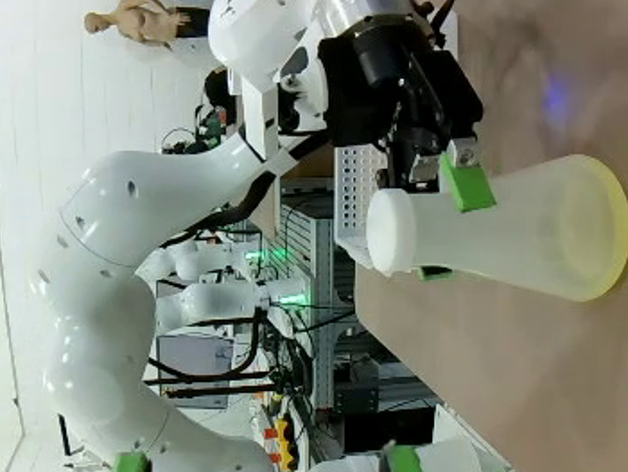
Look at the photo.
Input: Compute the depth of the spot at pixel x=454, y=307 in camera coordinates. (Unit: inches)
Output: About 26.9 inches.
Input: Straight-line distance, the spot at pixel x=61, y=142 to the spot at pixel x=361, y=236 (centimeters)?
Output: Close to 379.5 centimeters.
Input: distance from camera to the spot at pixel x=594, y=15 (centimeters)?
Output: 43.1 centimeters from the camera.
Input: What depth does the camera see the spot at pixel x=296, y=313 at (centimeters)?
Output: 198.9 centimeters.
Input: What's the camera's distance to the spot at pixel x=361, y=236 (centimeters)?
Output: 84.0 centimeters or so.
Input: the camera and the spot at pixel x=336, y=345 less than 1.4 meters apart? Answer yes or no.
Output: No
